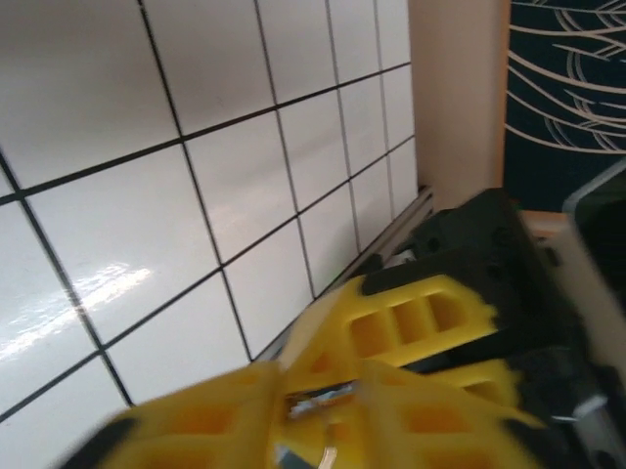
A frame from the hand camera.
Depth reading at the key near (318, 401)? Answer: 9.6cm
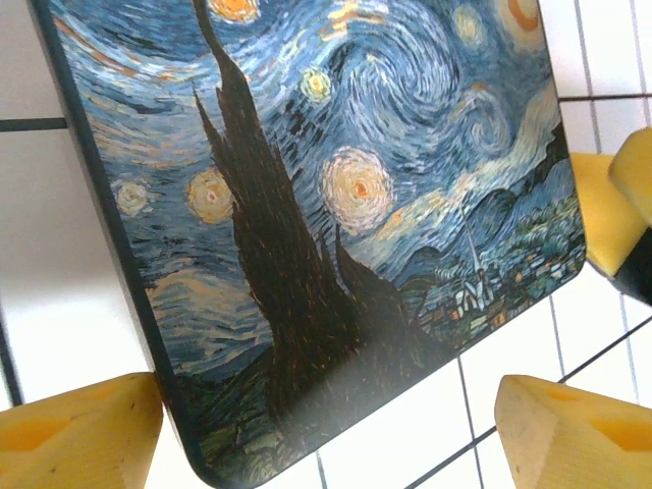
Depth reading at the painted lid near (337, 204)? Answer: 10.6cm
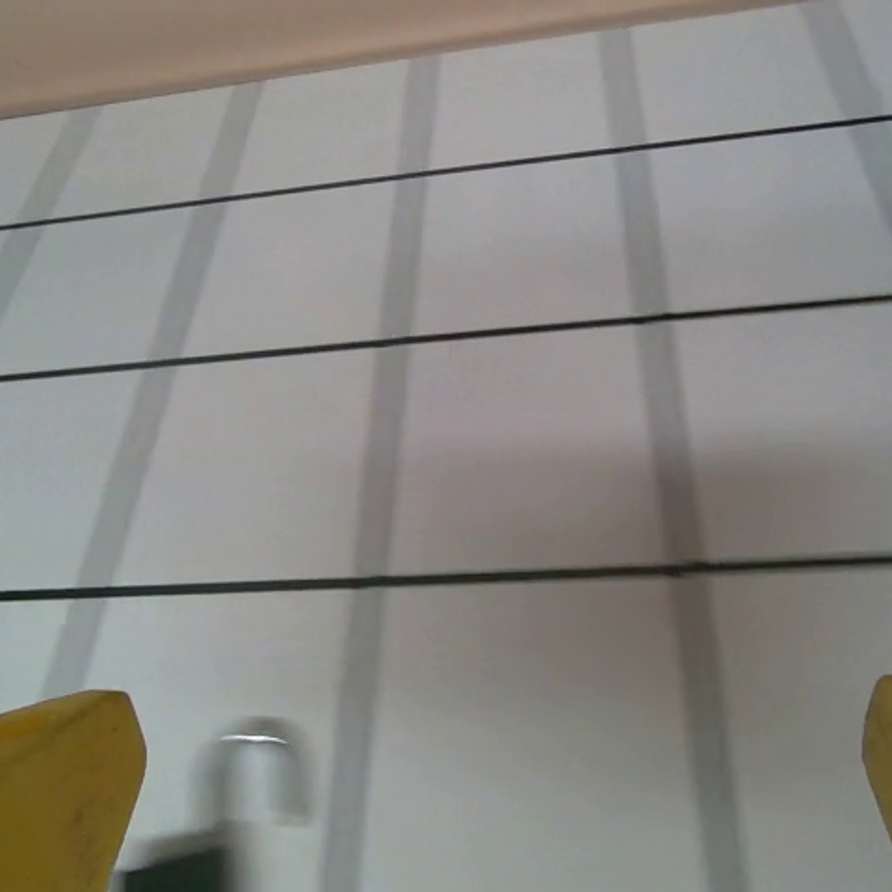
Depth reading at the padlock near (242, 801)? Answer: 20.8cm
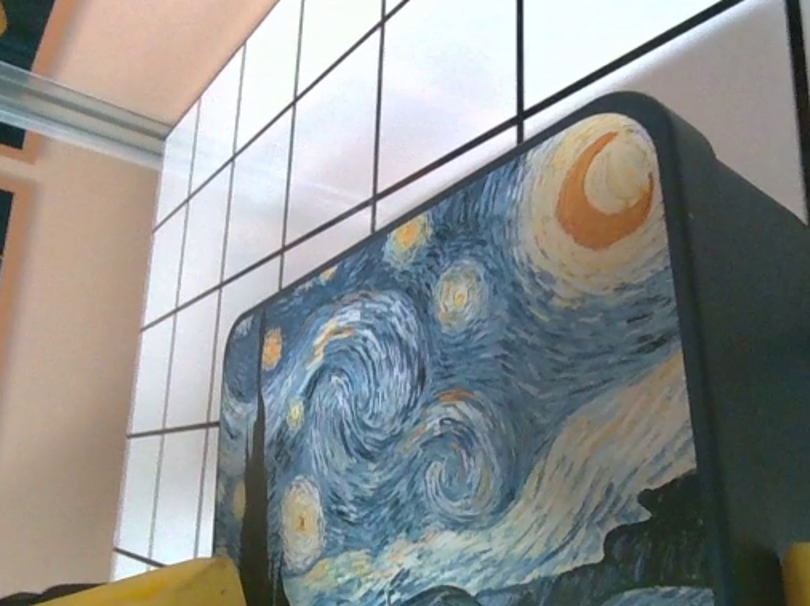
Depth reading at the box near (460, 443)? Answer: 12.1cm
